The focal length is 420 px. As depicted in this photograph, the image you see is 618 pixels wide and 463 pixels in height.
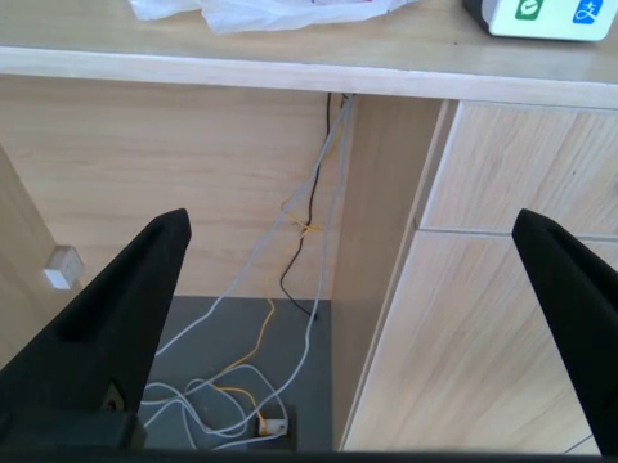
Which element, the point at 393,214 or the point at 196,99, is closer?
the point at 393,214

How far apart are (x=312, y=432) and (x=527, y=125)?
93.6 cm

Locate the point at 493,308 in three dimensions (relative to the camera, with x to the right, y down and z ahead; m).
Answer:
(0.216, 0.091, 0.482)

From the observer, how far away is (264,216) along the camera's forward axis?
102.5 centimetres

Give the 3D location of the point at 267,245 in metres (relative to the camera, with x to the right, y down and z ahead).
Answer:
(-0.107, 0.039, 1.097)

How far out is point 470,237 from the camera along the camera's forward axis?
38.6 centimetres

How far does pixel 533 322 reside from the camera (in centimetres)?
50.3

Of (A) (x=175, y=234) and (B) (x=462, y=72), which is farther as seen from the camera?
(B) (x=462, y=72)

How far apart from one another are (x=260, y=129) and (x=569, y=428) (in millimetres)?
803

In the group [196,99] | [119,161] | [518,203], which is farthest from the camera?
[119,161]

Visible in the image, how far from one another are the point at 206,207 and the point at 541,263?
952mm

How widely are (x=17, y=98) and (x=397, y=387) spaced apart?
87.3cm

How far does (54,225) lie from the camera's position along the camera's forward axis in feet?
3.549

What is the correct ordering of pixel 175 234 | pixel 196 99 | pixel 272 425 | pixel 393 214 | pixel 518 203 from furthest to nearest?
pixel 272 425
pixel 196 99
pixel 393 214
pixel 518 203
pixel 175 234

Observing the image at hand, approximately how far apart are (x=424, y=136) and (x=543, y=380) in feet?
1.553

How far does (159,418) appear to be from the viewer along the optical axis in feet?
3.393

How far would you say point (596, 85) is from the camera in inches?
10.46

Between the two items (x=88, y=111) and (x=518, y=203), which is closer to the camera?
(x=518, y=203)

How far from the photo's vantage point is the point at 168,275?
11.7 centimetres

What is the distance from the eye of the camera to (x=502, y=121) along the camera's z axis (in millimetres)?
289

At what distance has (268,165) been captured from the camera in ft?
2.999

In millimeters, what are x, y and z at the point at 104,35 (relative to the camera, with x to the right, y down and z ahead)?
(-130, -125, 275)

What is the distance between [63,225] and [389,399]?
906mm
